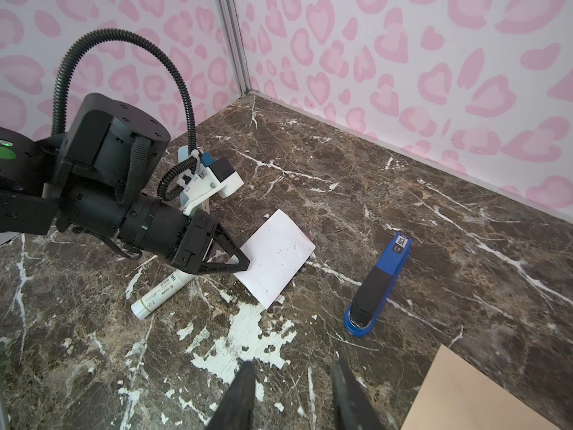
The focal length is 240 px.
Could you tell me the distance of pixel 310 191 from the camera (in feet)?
1.544

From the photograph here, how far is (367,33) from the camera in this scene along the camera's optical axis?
0.454 metres

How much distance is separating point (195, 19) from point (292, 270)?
0.647m

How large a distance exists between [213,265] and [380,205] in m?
0.298

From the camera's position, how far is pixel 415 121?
1.583 feet

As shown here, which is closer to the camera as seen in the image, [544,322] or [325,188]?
[544,322]

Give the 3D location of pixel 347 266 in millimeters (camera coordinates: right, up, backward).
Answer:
(95, -75, -369)

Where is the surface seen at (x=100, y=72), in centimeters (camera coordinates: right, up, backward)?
(-40.6, 29.2, -53.7)

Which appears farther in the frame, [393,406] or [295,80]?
[295,80]

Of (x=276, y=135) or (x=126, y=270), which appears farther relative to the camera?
(x=276, y=135)

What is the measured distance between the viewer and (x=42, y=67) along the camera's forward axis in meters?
0.473

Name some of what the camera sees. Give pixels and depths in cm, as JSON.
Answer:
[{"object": "blue stapler", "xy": [378, 287], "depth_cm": 28.9}, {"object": "letter", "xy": [277, 256], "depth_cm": 37.2}, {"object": "envelope", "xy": [471, 394], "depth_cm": 26.2}]

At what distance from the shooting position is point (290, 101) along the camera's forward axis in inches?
27.49

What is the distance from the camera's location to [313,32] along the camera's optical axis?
529mm

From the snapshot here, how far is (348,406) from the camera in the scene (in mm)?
70

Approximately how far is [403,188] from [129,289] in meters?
0.502

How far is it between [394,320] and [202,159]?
318 mm

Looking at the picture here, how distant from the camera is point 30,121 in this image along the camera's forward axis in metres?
0.494
